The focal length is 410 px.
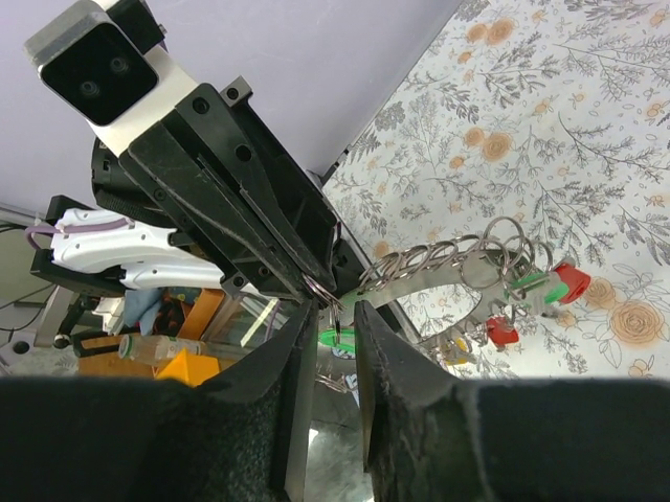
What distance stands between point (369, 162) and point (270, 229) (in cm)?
54.1

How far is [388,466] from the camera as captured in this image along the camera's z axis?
0.06 metres

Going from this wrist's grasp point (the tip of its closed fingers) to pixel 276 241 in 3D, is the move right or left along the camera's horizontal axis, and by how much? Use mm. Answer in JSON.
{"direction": "left", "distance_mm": 25}

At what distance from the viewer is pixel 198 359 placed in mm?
816

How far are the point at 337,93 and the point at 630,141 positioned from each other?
47.6 cm

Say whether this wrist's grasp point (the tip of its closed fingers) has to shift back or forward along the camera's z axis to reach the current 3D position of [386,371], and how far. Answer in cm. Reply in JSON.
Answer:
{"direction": "back", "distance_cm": 6.8}

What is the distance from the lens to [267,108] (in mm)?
706

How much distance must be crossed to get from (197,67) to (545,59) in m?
0.49

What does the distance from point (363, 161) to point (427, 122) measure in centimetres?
12.9

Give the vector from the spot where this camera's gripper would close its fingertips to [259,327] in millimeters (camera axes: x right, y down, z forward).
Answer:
(-153, 121, 642)

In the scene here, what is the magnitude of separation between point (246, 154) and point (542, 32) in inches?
19.71

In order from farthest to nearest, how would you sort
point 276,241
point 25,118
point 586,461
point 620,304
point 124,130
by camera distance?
point 25,118 > point 620,304 > point 124,130 > point 276,241 > point 586,461

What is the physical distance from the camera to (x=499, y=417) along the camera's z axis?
0.03m

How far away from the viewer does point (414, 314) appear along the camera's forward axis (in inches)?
21.20

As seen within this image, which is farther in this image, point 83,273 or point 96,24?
point 83,273

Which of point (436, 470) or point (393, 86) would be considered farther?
point (393, 86)

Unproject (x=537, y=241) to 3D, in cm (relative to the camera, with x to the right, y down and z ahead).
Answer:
(21.7, -1.6, 44.6)

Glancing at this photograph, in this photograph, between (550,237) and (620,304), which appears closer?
(620,304)

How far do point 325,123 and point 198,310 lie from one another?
476 millimetres

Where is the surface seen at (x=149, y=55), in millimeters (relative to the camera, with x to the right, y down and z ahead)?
(-98, -103, 209)

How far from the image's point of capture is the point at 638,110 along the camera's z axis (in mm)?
411

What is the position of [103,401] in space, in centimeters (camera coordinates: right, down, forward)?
(-1.9, 1.2, 3.3)

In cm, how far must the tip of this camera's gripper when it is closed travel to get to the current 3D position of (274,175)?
10.1

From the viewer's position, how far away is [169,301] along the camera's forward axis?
93.8 cm

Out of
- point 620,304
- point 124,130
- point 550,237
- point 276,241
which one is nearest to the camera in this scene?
point 276,241

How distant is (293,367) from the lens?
87 millimetres

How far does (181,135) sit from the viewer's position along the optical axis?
7.78 inches
